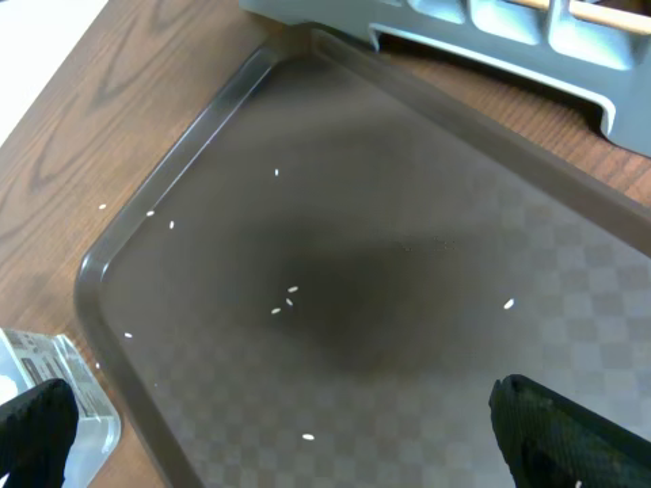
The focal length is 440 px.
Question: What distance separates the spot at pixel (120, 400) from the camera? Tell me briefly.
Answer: Around 12.6 in.

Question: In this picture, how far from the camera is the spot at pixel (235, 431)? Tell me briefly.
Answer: 11.2 in, roughly.

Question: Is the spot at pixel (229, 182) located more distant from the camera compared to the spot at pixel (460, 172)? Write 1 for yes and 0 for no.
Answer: 1

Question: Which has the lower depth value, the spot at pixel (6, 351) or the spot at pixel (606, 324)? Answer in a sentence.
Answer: The spot at pixel (606, 324) sits closer.

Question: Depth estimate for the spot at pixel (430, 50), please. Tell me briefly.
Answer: 12.1 in from the camera.

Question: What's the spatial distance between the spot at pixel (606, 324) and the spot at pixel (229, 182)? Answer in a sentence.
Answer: That's roughly 10.0 in.

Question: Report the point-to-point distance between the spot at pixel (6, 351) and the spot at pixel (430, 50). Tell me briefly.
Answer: Approximately 14.0 in.

